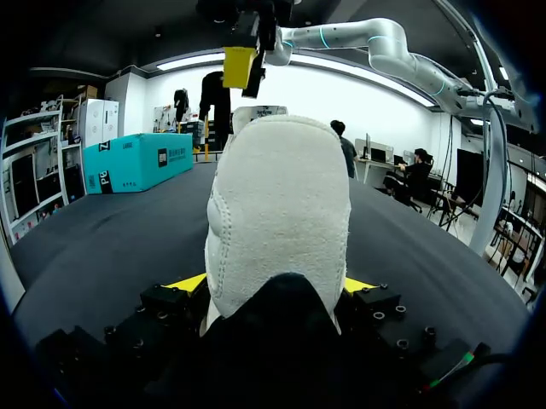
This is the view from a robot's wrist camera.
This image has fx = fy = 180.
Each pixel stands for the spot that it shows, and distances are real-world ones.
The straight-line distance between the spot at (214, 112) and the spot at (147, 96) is 229.4cm.
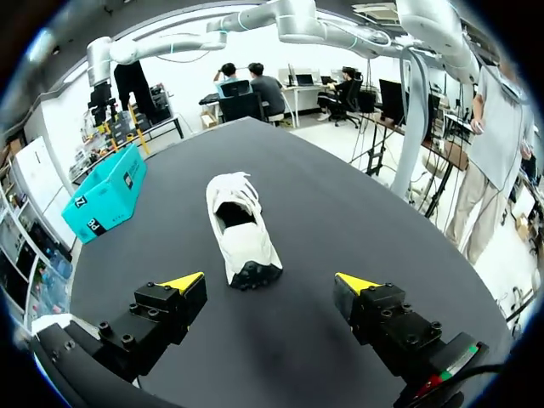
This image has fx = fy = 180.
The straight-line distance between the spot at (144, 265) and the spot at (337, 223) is 43.0cm.
